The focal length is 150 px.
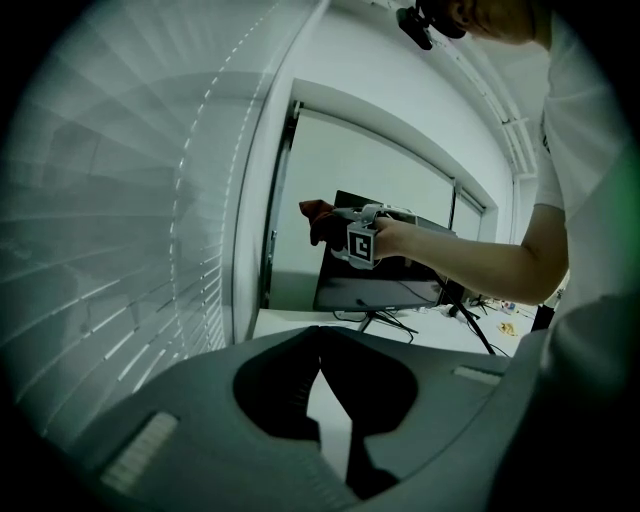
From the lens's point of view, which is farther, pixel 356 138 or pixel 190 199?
pixel 356 138

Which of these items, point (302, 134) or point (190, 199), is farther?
point (302, 134)

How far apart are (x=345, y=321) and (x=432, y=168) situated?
118.5 cm

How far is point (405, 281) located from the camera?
531 mm

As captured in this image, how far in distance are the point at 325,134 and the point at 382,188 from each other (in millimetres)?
427

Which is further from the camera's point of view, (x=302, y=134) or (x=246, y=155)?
(x=302, y=134)

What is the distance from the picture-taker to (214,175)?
19.0cm

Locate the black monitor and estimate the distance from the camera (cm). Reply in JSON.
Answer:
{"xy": [401, 285], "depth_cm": 53.1}

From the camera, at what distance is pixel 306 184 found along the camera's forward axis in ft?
2.247

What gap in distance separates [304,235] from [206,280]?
0.539 meters

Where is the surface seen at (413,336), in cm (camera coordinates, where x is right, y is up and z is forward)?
(39.2, -34.8, 52.5)

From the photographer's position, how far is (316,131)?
64.1 centimetres

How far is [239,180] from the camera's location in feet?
0.850

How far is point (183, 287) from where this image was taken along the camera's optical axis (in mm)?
153

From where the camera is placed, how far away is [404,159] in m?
0.793

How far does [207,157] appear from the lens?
0.155m

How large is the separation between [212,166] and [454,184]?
157.6cm

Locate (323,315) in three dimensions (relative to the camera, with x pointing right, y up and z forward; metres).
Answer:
(0.016, -0.268, 0.621)
